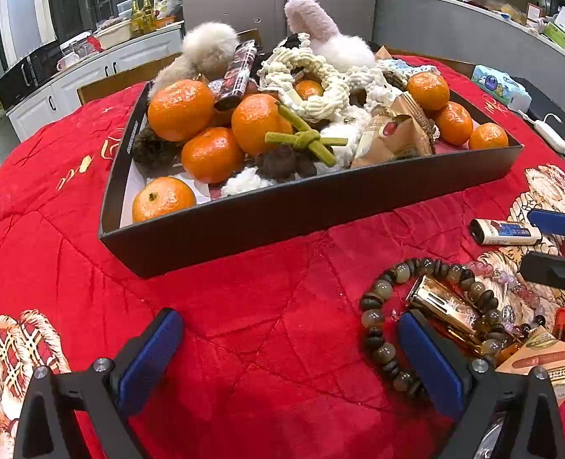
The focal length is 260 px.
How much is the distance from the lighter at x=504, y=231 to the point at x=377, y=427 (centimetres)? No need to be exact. 14 cm.
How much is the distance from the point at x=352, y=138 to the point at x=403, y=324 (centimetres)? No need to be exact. 10 cm.
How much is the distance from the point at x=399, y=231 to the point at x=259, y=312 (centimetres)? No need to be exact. 9 cm.
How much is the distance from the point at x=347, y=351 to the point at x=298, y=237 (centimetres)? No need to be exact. 6 cm.
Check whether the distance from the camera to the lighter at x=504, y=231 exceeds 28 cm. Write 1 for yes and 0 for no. 0
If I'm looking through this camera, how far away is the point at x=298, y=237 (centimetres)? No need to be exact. 14 cm.
